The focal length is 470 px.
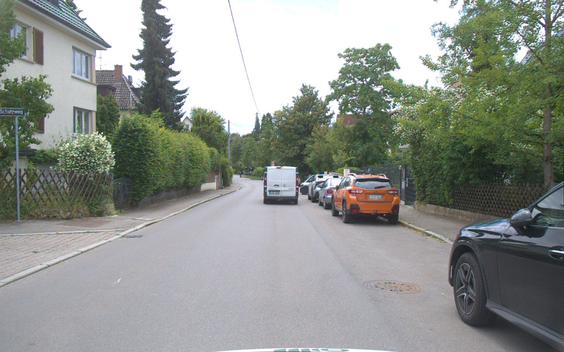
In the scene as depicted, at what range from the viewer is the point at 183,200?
26.5m

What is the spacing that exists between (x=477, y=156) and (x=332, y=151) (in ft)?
143

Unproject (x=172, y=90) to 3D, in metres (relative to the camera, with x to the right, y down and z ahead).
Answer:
(-8.37, -5.83, 34.88)

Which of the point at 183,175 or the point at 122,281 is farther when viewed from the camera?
the point at 183,175

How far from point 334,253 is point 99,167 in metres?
9.61

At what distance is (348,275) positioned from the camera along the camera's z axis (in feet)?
23.9

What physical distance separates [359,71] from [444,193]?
25.1 metres

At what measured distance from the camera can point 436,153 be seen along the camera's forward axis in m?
16.7

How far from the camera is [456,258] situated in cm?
539

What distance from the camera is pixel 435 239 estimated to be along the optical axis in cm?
1184

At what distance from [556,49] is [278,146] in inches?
2617

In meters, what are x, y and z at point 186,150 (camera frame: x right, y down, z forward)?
(-5.68, -1.21, 26.86)

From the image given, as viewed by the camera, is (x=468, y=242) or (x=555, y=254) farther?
(x=468, y=242)

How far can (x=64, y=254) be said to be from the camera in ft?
31.4

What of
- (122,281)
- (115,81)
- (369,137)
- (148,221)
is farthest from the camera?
(115,81)

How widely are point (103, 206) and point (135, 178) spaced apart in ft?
12.9

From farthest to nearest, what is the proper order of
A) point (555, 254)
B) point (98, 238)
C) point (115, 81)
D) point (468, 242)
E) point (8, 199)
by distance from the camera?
point (115, 81) → point (8, 199) → point (98, 238) → point (468, 242) → point (555, 254)

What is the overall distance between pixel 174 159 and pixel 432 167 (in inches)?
495

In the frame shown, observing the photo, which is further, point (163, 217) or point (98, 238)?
point (163, 217)

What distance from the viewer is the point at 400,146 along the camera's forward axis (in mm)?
49281

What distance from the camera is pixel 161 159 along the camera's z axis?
21.2m

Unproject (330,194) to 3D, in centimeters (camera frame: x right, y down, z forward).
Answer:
(200, 92, 2151)

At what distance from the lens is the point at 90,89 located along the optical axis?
24.0m
